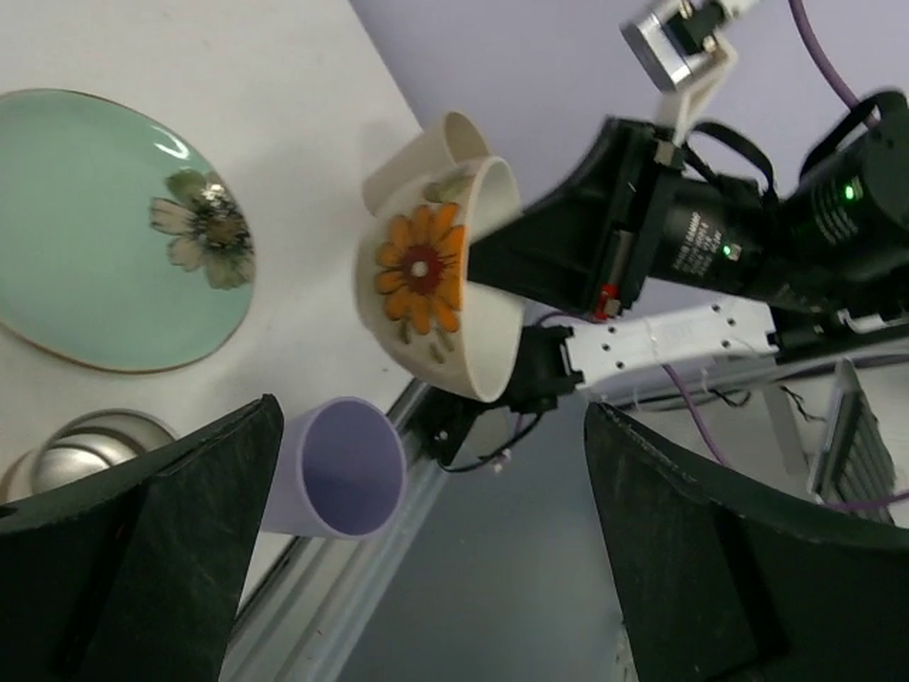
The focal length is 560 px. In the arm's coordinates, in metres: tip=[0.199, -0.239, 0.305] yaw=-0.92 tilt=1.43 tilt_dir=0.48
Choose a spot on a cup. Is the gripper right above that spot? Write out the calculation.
Cup: pixel (338, 482)
Spot straight below the gripper: (52, 521)
Offset right in the image ≈ 0.147 m
Offset up in the image ≈ 0.040 m
Image right, in the arm's axes = (cos(yaw), sin(yaw)) = (cos(-0.92), sin(-0.92)) = (0.606, -0.796)
Image up, in the arm's axes = (-sin(yaw), cos(yaw)) = (0.796, 0.606)
Move = offset right * image right + offset up * image up = 0.147 * (0.606, -0.796) + 0.040 * (0.796, 0.606) = (0.121, -0.093) m
Goal = tip + move = (0.199, -0.239) + (0.121, -0.093) = (0.320, -0.332) m
Length of the move = sqrt(0.121^2 + (-0.093)^2) = 0.153 m
Lined up (within 0.02 m)? 0.153 >= 0.02, so no
